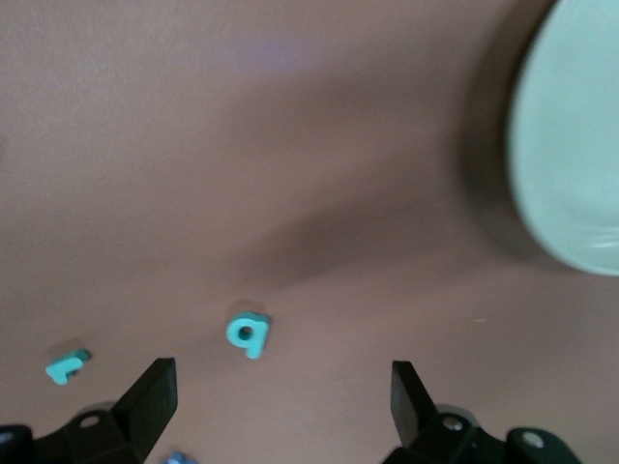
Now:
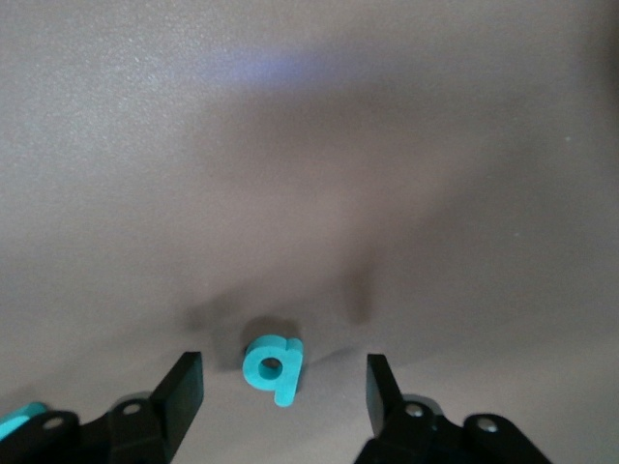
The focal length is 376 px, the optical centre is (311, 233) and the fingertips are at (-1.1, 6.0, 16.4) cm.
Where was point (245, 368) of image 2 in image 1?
[227, 332]
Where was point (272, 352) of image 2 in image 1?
[247, 323]
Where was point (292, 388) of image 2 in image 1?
[260, 346]
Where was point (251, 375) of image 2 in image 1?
[232, 336]
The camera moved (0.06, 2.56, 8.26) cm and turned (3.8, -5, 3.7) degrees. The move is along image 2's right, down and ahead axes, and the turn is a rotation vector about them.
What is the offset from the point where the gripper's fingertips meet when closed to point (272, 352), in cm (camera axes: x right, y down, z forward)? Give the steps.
Same point in image 1: (247, 323)
Lens distortion: small
With the camera's turn undone = (247, 323) rotated by (-3.8, 5, -3.7) degrees = (286, 352)
Shift in x = 286 - 272 = 14 px
Pixels from centre = 286 - 311 = -25 px
Depth = (focal length * move right - pixels from centre * move ahead) / shift = (376 * 0.06 - (-25) * 8.26) / 14 = (22.56 - (-206.5)) / 14 = 229.06 / 14 = 16.4 cm
Right of the camera = (x - centre x) * depth / focal length = (272 - 311) * 16.4 / 376 = -1.7 cm
Down from the camera = (y - centre y) * depth / focal length = (352 - 233) * 16.4 / 376 = 5.2 cm
From the fingertips = (right, down, depth) - fingertips = (-1.7, 5.2, 16.4) - (-1.1, 6.0, 16.4) = (-0.6, -0.8, 0.0) cm
Between the fingers? yes
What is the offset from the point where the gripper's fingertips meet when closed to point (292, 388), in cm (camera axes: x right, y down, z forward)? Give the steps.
Same point in image 1: (260, 346)
Lens distortion: small
With the camera's turn undone = (260, 346) rotated by (-3.8, 5, -3.7) degrees = (301, 375)
Shift in y = 375 - 388 = -13 px
Pixels from centre = 375 - 233 = 142 px
Depth = (focal length * move down - pixels from centre * move ahead) / shift = (376 * 2.56 - 142 * 8.26) / (-13) = (962.56 - 1172.92) / (-13) = -210.36 / (-13) = 16.2 cm
Right of the camera = (x - centre x) * depth / focal length = (292 - 311) * 16.2 / 376 = -0.8 cm
Down from the camera = (y - centre y) * depth / focal length = (388 - 233) * 16.2 / 376 = 6.7 cm
From the fingertips = (right, down, depth) - fingertips = (-0.8, 6.7, 16.2) - (-1.1, 6.0, 16.4) = (0.3, 0.7, -0.2) cm
Between the fingers? yes
